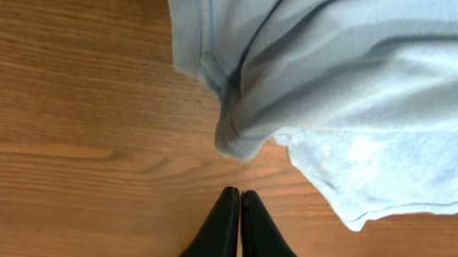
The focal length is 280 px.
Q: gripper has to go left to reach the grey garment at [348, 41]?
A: no
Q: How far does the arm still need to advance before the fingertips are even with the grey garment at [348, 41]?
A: Around 8.9 cm forward.
